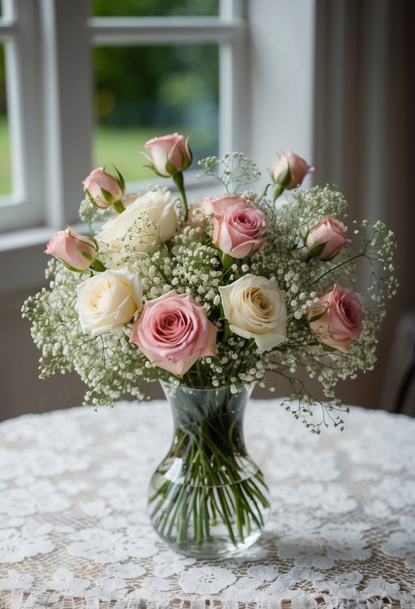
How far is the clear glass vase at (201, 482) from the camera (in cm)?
95.4
